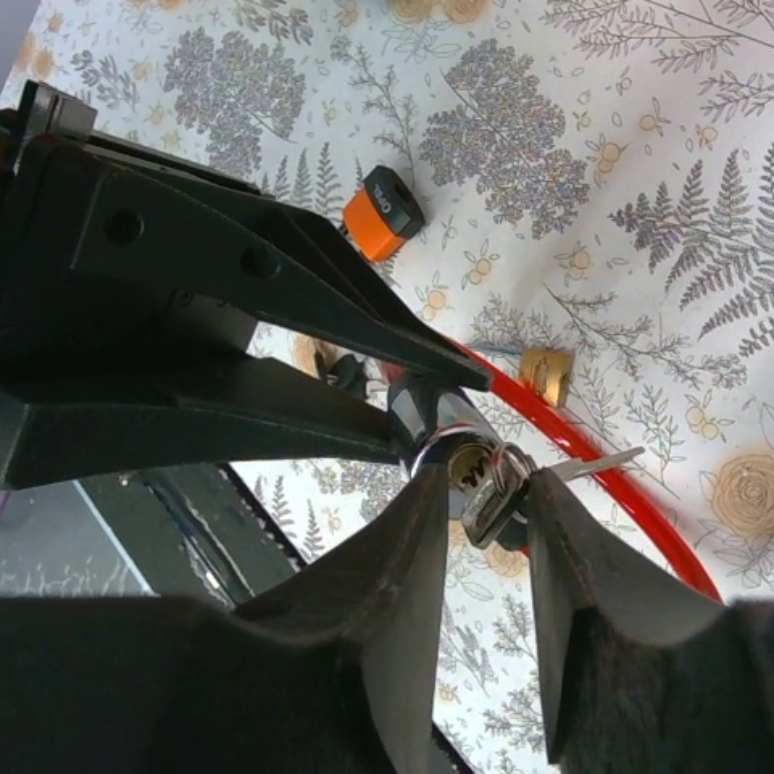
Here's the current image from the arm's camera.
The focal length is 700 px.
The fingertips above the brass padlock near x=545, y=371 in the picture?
no
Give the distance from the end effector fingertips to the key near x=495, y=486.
1.4 centimetres
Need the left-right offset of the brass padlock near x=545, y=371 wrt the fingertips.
3.0 centimetres to the right
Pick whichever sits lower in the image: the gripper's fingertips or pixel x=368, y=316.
the gripper's fingertips
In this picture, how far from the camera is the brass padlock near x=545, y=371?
38.3 centimetres
